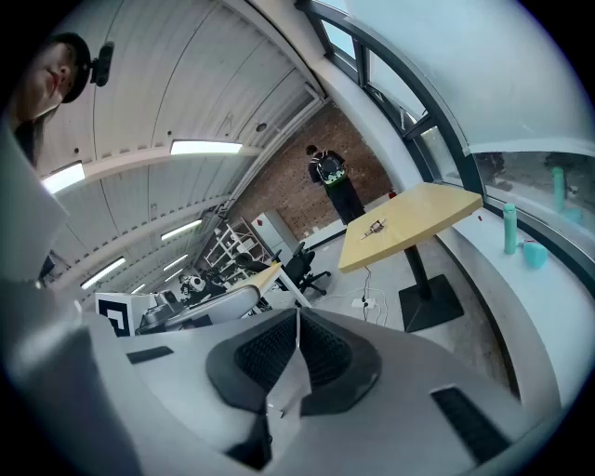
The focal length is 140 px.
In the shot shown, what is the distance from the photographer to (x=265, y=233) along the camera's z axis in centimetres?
352.8

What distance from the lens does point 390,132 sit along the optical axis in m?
1.289

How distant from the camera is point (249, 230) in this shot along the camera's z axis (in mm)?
4456

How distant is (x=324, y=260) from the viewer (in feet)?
8.647

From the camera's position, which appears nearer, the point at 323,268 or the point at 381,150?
the point at 381,150

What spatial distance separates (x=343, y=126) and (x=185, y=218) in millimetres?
4682

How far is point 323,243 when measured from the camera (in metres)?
3.603

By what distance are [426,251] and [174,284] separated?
7.016 m

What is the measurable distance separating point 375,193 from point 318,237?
170.7 cm

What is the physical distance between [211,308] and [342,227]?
10.926ft

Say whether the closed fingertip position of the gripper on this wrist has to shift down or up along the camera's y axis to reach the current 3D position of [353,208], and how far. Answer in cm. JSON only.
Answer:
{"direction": "up", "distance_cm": 48.0}

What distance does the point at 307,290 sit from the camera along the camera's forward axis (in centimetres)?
202.9

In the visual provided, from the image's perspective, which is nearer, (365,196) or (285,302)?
(285,302)

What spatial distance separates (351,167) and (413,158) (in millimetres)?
1472

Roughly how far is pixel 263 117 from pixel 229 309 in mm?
3196

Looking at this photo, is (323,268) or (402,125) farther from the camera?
(323,268)

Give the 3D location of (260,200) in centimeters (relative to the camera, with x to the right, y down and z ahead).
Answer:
(-106.2, -105.6, 385.6)

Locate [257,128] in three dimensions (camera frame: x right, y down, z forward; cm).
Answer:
(-64.5, -174.8, 188.7)

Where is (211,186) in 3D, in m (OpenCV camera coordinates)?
(-2.238, -1.321, 3.188)

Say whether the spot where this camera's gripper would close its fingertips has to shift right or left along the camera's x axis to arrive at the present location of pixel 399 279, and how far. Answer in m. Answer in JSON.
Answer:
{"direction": "right", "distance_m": 0.968}

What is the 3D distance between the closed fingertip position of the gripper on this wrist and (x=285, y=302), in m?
2.232

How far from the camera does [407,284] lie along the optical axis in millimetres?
1024

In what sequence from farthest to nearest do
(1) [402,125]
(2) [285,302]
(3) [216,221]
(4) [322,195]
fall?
(3) [216,221] > (4) [322,195] > (2) [285,302] > (1) [402,125]

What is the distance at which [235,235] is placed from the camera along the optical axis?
3939mm

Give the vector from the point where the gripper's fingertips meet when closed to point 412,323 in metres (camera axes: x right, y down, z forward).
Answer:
(0.782, 0.529, 0.605)

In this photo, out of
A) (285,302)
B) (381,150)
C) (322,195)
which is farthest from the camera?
(322,195)

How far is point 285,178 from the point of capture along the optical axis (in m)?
3.322
